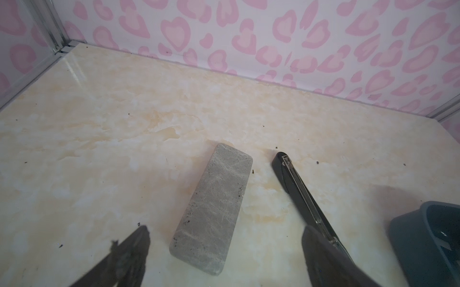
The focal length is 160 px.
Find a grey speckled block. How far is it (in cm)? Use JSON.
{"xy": [202, 238], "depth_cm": 18.8}
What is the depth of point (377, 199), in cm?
31.3
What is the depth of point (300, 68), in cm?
46.8
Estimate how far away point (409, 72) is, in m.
0.468
